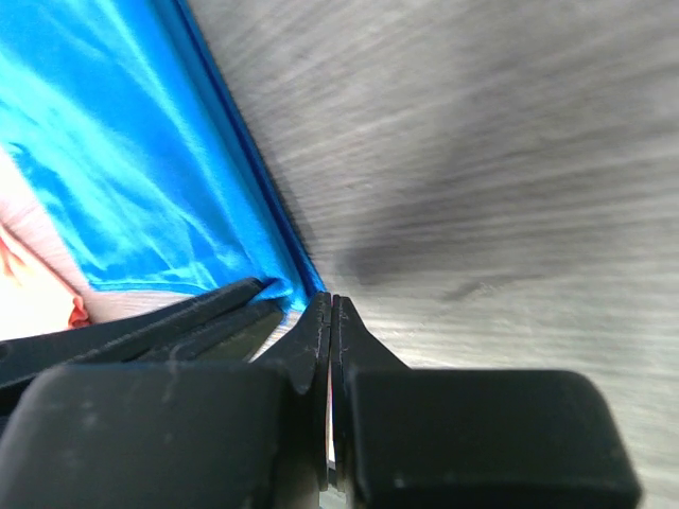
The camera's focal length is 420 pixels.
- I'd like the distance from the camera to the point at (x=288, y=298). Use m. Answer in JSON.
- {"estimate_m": 0.160}
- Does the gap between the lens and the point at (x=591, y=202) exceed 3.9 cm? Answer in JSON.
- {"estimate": true}
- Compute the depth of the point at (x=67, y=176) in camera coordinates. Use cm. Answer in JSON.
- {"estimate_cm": 24.2}
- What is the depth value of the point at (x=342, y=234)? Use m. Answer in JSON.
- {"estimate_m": 0.141}
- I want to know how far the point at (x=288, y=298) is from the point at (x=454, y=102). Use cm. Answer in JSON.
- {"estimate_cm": 9.6}
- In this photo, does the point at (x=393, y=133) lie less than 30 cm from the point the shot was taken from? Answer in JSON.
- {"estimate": true}
